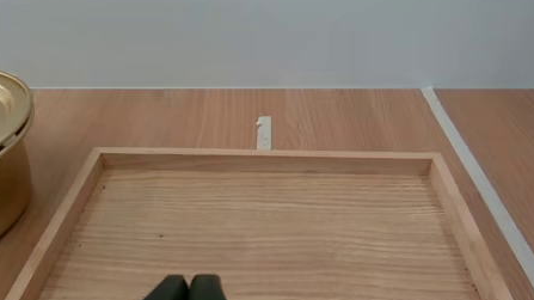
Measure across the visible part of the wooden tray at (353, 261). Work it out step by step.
Actual size: about 25.9 cm
Edges: (36, 248), (496, 265)
Apparent size = sqrt((496 - 36)^2 + (265 - 248)^2) = 460 px
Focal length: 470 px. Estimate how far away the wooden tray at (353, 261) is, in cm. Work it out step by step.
Depth = focal length * actual size / apparent size = 470 * 25.9 / 460 = 26.5 cm
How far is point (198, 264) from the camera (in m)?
0.28
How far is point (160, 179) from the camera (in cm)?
34.4
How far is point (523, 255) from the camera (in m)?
0.29
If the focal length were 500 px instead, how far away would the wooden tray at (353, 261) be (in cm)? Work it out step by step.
Depth = focal length * actual size / apparent size = 500 * 25.9 / 460 = 28.2 cm
